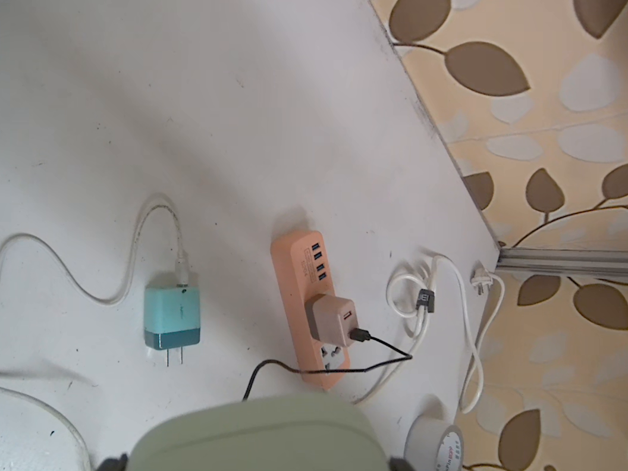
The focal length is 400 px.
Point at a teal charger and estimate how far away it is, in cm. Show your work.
Position in the image: (172, 313)
Endpoints: (144, 325), (200, 325)
Apparent size = 200 - 144 = 56 px
Real size: about 4.4 cm
Depth = focal length * real size / apparent size = 400 * 4.4 / 56 = 31.4 cm
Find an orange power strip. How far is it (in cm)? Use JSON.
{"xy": [299, 251], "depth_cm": 39.4}
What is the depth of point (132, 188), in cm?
31.5
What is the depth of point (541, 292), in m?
0.77
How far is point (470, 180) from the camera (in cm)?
70.5
